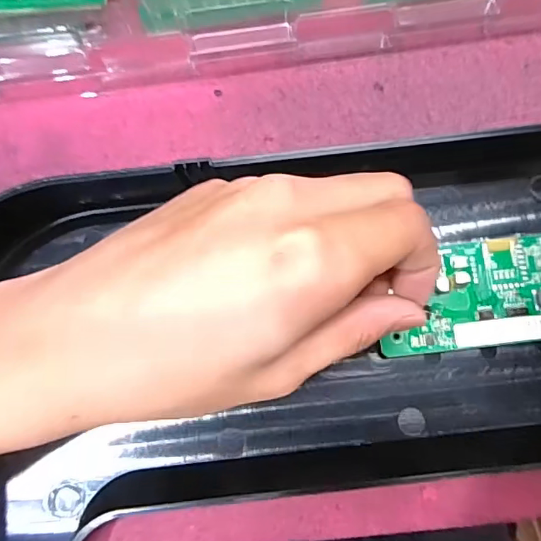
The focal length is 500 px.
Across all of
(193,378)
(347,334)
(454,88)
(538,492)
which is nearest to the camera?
(193,378)

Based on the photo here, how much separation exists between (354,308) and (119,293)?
0.08 metres

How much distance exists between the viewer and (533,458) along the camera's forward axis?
0.22 meters

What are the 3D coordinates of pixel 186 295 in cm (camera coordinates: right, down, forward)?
(-2.2, 0.7, 13.3)

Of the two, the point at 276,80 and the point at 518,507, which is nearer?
the point at 518,507

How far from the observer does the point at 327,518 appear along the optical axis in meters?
0.22

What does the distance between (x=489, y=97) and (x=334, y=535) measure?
0.737 ft

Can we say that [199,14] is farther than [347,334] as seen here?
Yes

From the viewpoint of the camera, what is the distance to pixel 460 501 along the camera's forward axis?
0.22 m

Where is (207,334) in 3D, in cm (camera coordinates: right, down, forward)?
(-1.7, 1.7, 13.3)

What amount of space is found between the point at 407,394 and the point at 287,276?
0.13 metres

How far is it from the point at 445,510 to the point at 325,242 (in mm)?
160

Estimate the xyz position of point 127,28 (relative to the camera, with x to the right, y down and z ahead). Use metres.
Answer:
(-0.072, -0.123, 0.255)

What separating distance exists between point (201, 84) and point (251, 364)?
17.2 centimetres

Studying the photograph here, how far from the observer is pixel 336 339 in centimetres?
16.2

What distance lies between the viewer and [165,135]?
256 mm

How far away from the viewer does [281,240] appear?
0.13 meters

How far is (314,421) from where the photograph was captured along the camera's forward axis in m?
0.23

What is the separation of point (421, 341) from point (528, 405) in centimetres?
5.6

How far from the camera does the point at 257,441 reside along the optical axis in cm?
22.9

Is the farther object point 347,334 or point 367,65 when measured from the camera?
point 367,65

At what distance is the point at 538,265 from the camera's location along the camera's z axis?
0.739 feet

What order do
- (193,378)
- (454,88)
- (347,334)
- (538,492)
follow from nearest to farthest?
(193,378), (347,334), (538,492), (454,88)
